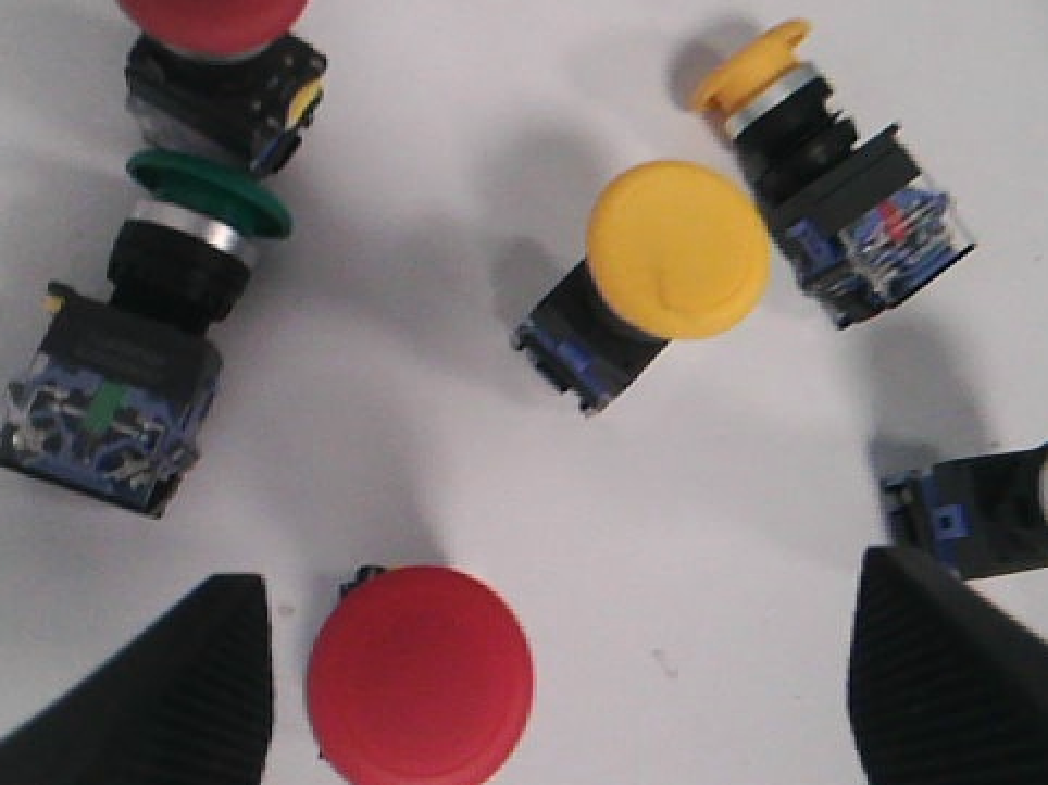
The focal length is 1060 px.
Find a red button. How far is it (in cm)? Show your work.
Location: (420, 677)
Opposite edges: (307, 686), (531, 686)
Span in the image = 531 - 307 = 224 px
Physical span ≈ 4.0 cm
Distance from the camera = focal length * physical span / span in the image = 1060 * 4.0 / 224 = 18.9 cm
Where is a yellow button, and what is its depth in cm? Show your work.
Location: (675, 238)
Opposite edges: (588, 250), (768, 250)
Span in the image = 768 - 588 = 180 px
Physical span ≈ 3.8 cm
Distance from the camera = focal length * physical span / span in the image = 1060 * 3.8 / 180 = 22.4 cm
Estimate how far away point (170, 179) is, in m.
0.243
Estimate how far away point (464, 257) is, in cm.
29.3
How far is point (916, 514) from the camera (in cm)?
27.7
